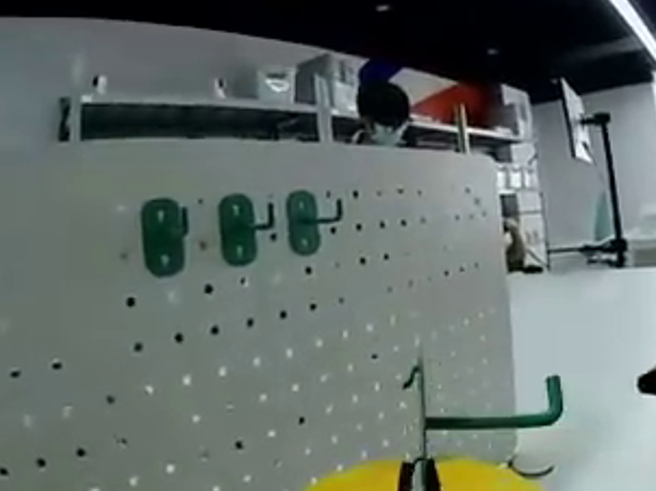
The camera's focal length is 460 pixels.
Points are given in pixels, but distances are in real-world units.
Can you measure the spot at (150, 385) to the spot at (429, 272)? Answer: My estimate is 0.26 meters.
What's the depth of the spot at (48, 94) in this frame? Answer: Estimated at 2.24 meters.
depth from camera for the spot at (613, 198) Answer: Depth: 1.89 meters.
